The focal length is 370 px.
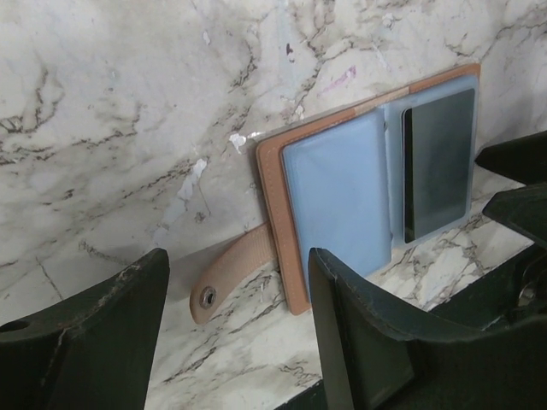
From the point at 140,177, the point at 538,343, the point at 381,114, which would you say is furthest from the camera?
the point at 381,114

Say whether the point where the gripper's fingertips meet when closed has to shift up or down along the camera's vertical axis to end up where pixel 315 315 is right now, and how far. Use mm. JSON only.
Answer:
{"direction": "down", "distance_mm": 19}

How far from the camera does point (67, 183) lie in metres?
0.133

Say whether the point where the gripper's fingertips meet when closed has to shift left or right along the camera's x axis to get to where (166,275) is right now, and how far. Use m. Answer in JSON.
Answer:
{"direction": "left", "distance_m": 0.027}

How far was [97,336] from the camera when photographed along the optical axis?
0.252ft

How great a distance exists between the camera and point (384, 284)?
0.255 metres

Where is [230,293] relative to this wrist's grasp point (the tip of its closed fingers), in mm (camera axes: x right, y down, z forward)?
(-8, 24, 37)

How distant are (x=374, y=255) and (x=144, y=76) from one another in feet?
0.532

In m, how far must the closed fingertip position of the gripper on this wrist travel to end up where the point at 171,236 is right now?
0.035

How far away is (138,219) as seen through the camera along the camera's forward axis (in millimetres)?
151

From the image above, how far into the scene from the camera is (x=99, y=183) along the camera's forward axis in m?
0.139

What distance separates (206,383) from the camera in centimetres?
19.8

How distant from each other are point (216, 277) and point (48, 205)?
7.9 centimetres

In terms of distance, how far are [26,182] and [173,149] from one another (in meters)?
0.054

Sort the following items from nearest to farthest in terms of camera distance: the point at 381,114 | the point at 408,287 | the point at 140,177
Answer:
the point at 140,177
the point at 381,114
the point at 408,287

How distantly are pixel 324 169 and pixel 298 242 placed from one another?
0.040m

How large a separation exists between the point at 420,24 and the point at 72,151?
0.184 metres

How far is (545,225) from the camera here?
19.5 cm

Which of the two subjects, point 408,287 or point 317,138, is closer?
point 317,138

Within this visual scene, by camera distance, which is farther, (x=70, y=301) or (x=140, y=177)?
(x=140, y=177)

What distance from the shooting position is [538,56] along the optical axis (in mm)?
270

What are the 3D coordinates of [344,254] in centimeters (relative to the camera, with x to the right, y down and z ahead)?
(4.0, 2.9, 21.2)

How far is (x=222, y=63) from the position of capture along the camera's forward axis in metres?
0.151

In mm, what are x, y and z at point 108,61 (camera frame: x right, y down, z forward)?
(-58, -51, 129)

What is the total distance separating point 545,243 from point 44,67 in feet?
0.793

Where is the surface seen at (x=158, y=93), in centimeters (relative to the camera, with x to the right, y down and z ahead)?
(-4.4, -4.3, 14.1)

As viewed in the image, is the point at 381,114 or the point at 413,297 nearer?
the point at 381,114
